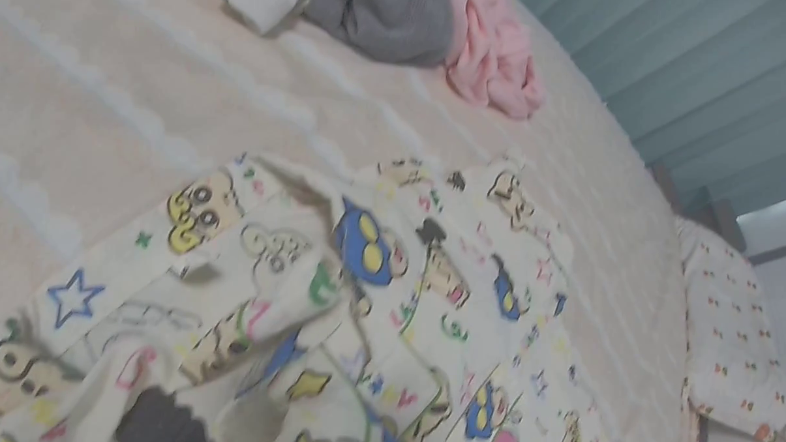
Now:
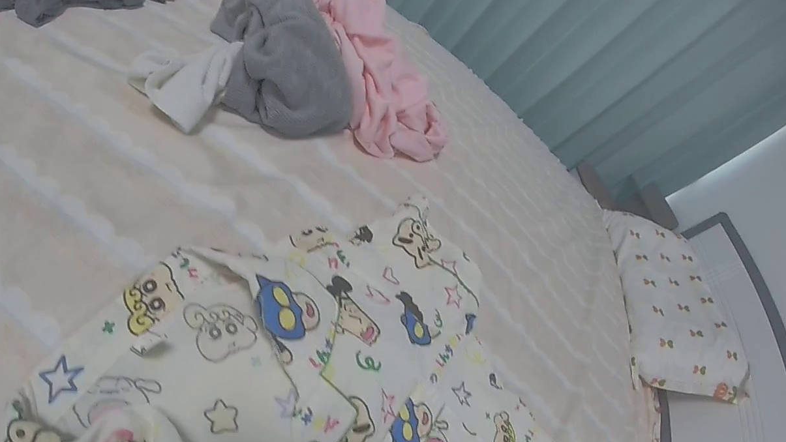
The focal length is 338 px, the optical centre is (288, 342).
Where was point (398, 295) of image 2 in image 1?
[492, 256]
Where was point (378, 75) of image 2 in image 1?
[483, 12]
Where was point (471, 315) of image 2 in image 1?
[561, 295]
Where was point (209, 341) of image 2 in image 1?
[269, 274]
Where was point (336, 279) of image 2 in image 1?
[428, 223]
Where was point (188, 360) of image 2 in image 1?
[239, 293]
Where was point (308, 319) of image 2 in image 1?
[396, 264]
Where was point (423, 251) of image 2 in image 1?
[520, 212]
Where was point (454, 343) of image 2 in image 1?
[542, 324]
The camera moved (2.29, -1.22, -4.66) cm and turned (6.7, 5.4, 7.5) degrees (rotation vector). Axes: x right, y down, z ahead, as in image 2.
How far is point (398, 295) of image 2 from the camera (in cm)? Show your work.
Match in image 1: (492, 256)
Lens distortion: too large to triangulate
Estimated depth ≈ 28.9 cm
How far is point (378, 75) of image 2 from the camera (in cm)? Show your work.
Match in image 1: (483, 12)
Lens distortion: too large to triangulate
Estimated depth ≈ 31.3 cm
